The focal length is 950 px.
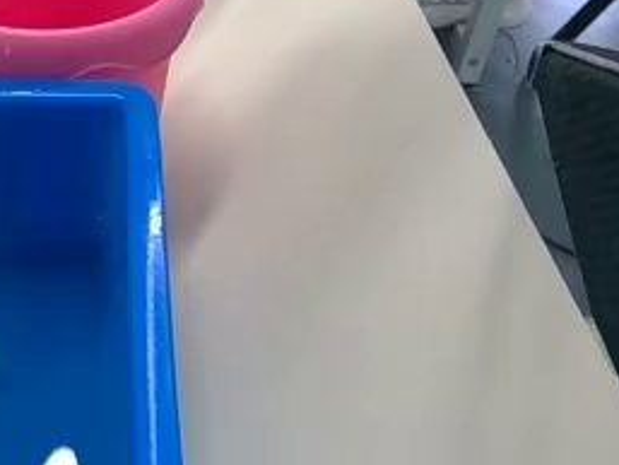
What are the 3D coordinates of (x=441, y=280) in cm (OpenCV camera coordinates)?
(4.5, 1.6, 35.1)

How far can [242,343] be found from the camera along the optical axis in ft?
1.018

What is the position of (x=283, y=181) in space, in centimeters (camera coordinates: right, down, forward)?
(-1.1, -2.0, 37.5)

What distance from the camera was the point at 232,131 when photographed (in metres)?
0.391

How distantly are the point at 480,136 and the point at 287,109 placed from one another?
8.1 centimetres

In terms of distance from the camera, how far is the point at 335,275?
1.128 ft

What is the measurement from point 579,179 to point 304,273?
24.8cm

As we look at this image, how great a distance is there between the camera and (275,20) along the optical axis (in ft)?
1.491

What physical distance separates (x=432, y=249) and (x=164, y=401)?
0.568 feet

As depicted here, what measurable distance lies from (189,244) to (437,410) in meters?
0.099

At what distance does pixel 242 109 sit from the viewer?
403 mm

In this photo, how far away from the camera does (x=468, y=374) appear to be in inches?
12.68

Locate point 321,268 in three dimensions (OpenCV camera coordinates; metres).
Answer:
(0.003, 0.012, 0.345)

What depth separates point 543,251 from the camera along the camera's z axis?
36.9cm

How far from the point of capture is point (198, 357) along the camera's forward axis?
0.301 meters

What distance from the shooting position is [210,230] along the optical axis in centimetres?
34.7
